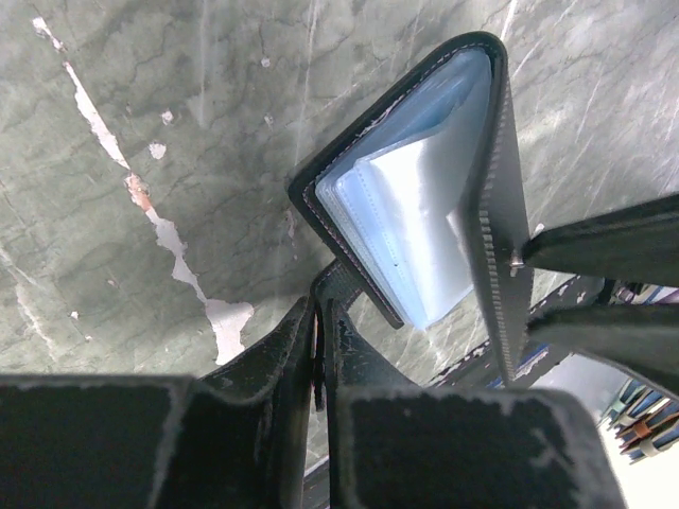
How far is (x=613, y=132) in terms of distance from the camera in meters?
0.222

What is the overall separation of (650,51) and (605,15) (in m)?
0.052

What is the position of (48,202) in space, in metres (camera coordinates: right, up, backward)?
(-0.069, 0.013, -0.097)

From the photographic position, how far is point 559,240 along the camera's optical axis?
0.397 ft

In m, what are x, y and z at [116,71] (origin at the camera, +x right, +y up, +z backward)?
(-0.050, 0.041, -0.092)

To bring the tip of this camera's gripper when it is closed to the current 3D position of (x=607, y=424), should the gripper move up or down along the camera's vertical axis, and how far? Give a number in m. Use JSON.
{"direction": "down", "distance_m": 0.259}

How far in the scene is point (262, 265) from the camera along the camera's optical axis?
14.1cm

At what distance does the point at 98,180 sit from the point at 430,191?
0.090 metres

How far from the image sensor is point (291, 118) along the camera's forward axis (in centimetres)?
11.9

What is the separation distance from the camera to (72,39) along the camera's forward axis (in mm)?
85

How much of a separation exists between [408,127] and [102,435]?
110 mm

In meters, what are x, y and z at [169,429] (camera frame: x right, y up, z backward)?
(-0.014, -0.014, -0.034)

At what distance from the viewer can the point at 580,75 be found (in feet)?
0.595

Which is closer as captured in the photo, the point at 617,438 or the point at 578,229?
the point at 578,229

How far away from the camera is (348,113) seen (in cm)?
12.9

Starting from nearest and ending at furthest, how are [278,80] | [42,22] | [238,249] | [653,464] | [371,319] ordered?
[42,22] → [278,80] → [238,249] → [371,319] → [653,464]

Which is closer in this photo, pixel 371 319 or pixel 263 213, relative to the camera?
pixel 263 213

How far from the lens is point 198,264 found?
128 mm

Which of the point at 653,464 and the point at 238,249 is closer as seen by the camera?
the point at 238,249

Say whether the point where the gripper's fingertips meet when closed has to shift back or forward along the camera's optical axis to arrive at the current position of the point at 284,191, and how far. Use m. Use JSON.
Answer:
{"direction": "back", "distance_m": 0.018}

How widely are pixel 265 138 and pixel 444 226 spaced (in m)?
0.062

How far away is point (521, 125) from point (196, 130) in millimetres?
137

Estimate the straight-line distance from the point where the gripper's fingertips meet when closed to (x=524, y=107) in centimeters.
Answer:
11.4

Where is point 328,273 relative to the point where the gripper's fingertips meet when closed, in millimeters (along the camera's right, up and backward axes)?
(-5, 13, -7)

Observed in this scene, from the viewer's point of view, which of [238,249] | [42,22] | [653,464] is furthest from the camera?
[653,464]

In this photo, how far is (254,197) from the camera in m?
0.126
